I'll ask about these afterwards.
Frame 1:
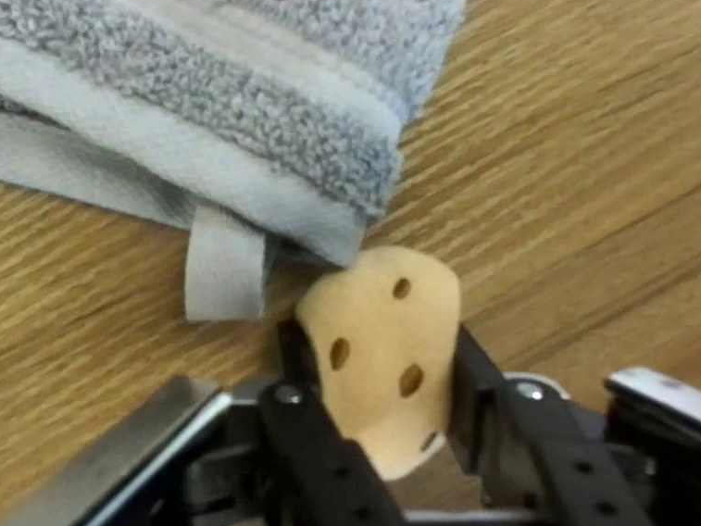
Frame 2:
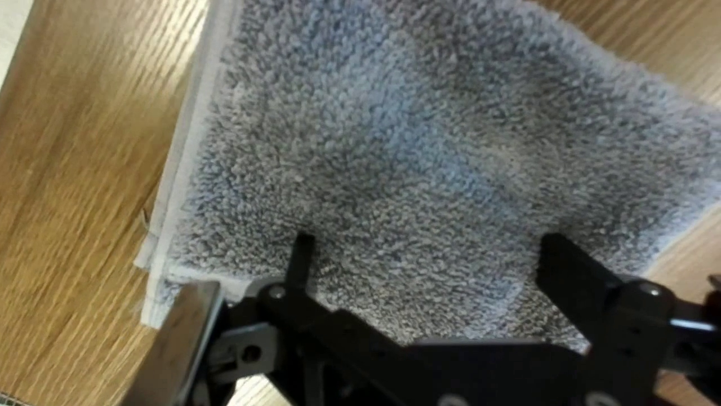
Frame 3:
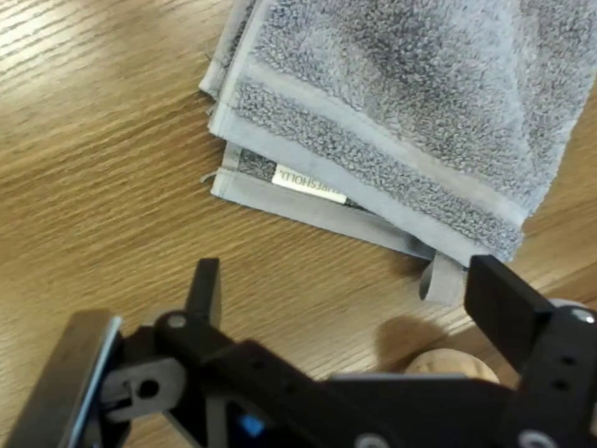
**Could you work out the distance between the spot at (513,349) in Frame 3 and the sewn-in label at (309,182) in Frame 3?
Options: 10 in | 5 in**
5 in

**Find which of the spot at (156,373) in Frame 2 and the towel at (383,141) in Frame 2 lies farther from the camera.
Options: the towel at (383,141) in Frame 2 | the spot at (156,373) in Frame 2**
the towel at (383,141) in Frame 2

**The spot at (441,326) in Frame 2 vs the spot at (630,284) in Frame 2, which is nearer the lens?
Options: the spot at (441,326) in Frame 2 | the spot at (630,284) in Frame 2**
the spot at (630,284) in Frame 2

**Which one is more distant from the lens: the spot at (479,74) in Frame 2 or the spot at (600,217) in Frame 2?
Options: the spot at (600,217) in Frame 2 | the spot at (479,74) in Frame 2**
the spot at (600,217) in Frame 2

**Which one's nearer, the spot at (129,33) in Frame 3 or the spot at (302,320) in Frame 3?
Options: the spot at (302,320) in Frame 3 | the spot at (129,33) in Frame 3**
the spot at (129,33) in Frame 3

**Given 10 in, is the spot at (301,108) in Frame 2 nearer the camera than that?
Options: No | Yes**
Yes

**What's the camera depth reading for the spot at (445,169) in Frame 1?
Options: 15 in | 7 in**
7 in

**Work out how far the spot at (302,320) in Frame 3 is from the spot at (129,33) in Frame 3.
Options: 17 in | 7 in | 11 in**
7 in

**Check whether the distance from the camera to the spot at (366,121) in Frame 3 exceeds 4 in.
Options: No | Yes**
Yes

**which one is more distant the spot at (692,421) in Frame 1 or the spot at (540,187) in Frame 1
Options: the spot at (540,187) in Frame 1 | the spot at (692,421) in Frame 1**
the spot at (540,187) in Frame 1

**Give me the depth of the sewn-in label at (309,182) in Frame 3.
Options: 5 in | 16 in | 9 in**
9 in

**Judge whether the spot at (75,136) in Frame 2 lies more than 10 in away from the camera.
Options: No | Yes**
No

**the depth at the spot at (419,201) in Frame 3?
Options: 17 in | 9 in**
9 in

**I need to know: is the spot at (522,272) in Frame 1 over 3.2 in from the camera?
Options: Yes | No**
Yes

